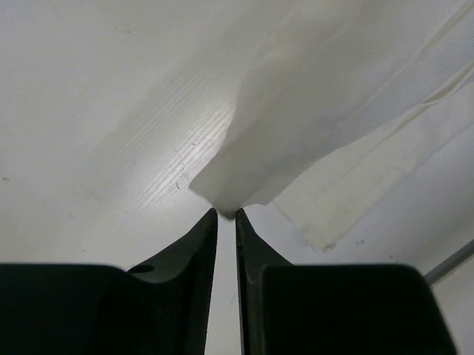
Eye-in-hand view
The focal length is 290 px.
Query: If a finger tracing straight across the picture must touch the rail located at (452, 259) before the clothing located at (333, 110), does it start from the left or right?
Result: right
Query: After mirroring the image horizontally, which of the two has the smaller x coordinate, the rail located at (452, 259) or the clothing located at (333, 110)?
Result: the rail
